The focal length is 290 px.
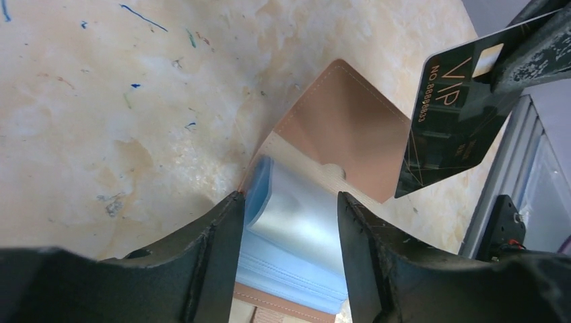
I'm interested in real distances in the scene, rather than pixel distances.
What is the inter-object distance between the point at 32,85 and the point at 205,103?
3.07 inches

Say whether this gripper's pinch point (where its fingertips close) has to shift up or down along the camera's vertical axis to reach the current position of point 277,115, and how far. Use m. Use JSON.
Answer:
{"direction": "up", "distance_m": 0.051}

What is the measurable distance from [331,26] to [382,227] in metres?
0.195

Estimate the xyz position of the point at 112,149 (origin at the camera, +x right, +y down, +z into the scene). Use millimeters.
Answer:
(-88, -6, 143)

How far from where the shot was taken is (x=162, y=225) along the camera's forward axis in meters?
0.152

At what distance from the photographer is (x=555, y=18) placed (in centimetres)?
9.1

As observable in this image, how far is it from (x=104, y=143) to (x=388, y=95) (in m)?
0.230

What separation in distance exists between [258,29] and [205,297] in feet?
0.574

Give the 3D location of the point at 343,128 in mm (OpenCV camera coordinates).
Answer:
(33, -21, 180)

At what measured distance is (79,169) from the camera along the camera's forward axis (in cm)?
13.5

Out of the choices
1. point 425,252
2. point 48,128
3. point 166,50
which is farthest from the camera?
point 166,50

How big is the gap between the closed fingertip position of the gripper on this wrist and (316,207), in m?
0.038

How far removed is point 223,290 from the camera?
0.323ft

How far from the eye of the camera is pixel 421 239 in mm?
275

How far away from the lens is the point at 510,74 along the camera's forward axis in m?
0.099

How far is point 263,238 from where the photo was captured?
0.164m

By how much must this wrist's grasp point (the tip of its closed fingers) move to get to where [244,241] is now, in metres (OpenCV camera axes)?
(-0.025, 0.024, 0.009)

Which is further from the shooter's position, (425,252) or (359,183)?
(359,183)

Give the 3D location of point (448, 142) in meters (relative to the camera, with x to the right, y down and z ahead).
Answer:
(0.071, -0.008, 0.130)

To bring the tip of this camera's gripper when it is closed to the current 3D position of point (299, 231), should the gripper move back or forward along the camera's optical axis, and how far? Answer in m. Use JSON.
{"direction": "forward", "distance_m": 0.023}

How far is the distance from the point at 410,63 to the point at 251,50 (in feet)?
0.599

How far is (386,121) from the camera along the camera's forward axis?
0.178 metres

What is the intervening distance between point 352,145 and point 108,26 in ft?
0.497

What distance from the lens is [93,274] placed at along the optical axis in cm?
3.9

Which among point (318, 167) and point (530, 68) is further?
point (318, 167)

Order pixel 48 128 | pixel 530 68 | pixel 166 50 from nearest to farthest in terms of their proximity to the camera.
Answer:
pixel 530 68 < pixel 48 128 < pixel 166 50

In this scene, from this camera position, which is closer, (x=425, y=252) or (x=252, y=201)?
(x=425, y=252)
